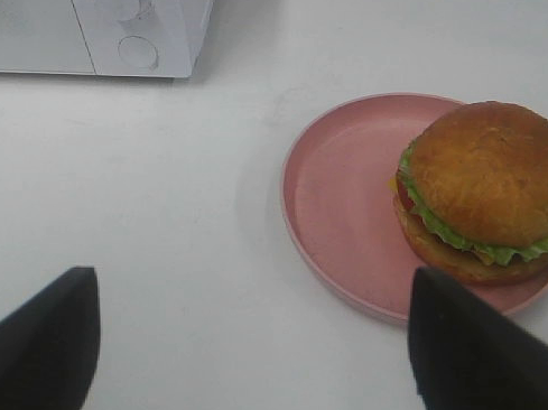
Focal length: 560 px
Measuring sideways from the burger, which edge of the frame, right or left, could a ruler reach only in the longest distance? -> left
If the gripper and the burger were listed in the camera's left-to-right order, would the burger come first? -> no
